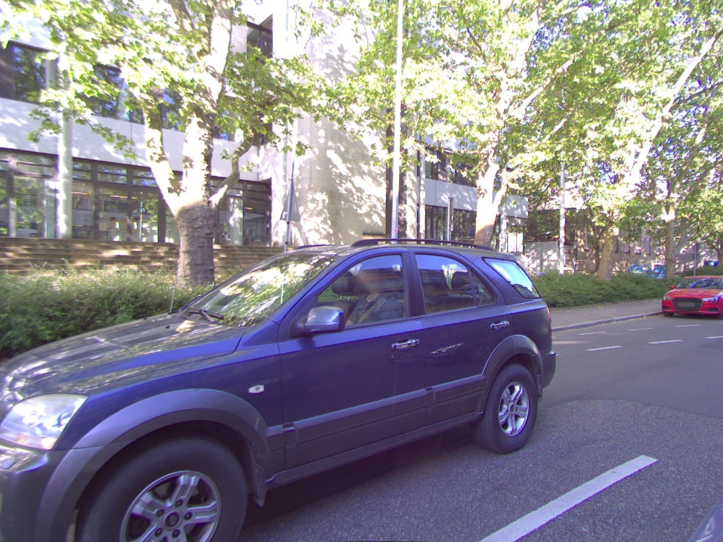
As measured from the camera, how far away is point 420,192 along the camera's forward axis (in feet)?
78.4

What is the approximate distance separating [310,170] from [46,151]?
976 cm

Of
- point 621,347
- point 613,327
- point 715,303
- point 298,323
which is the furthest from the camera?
point 715,303

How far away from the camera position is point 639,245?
56.8 metres

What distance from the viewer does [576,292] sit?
16.5 m

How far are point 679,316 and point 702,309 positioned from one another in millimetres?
700

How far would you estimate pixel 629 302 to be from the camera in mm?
18107

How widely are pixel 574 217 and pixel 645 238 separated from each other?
77.4 feet

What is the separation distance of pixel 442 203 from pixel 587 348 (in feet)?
74.2

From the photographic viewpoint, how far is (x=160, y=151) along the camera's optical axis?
9.01m

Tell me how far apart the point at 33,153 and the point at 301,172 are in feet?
32.3

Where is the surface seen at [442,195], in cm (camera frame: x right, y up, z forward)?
(555, 494, 3036)

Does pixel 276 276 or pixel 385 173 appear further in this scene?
pixel 385 173

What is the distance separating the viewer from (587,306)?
54.4ft

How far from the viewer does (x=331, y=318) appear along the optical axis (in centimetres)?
417

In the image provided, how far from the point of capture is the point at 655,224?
47.9 meters

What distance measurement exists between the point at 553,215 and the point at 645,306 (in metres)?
34.2

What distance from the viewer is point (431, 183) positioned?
2971 centimetres

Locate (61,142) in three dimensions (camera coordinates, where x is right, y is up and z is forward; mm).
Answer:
(-9282, 3827, 14345)

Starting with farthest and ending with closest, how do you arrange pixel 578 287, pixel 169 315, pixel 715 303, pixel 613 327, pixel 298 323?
pixel 578 287 → pixel 715 303 → pixel 613 327 → pixel 298 323 → pixel 169 315

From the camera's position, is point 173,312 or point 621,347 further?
point 621,347

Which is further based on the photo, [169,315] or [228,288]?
[228,288]

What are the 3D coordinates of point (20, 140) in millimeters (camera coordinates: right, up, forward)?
(-12373, 4574, 16861)
